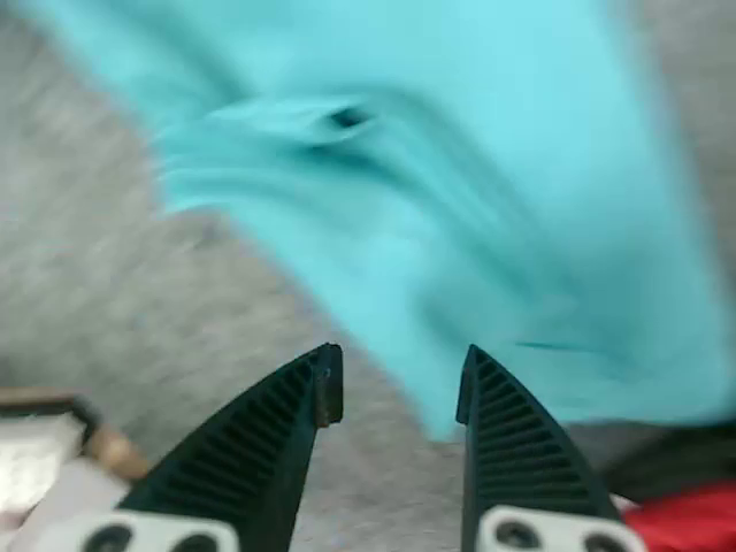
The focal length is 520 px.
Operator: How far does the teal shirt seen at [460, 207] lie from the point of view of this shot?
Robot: 17.9 cm
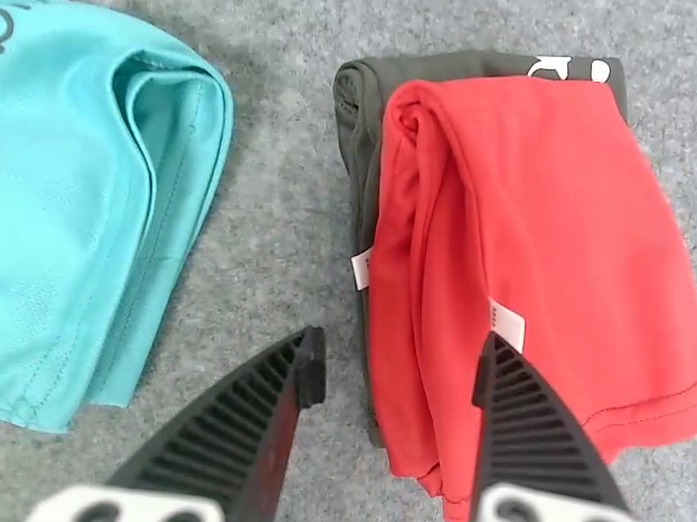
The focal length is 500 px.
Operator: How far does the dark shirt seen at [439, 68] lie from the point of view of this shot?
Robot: 20.5 cm
